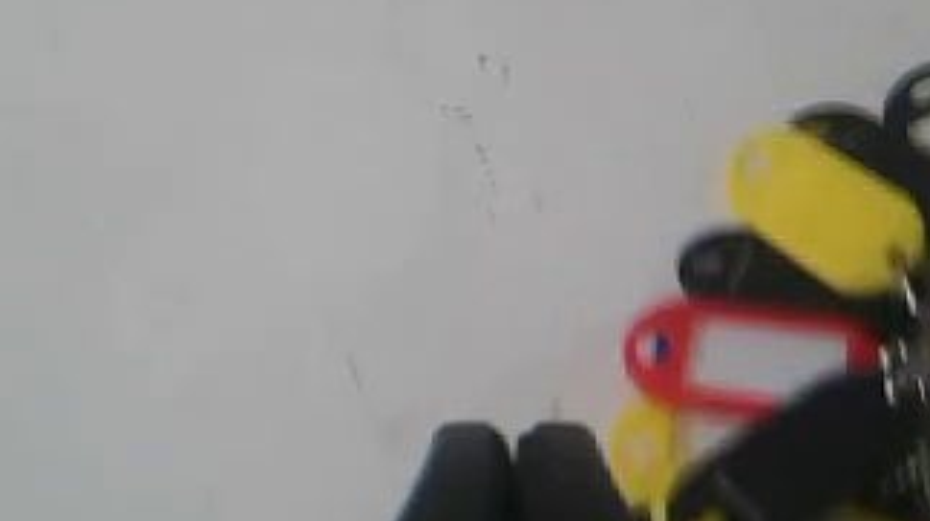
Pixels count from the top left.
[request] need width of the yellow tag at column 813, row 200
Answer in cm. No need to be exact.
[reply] Close to 2 cm.
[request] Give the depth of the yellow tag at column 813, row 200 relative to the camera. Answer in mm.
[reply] Maybe 273 mm.
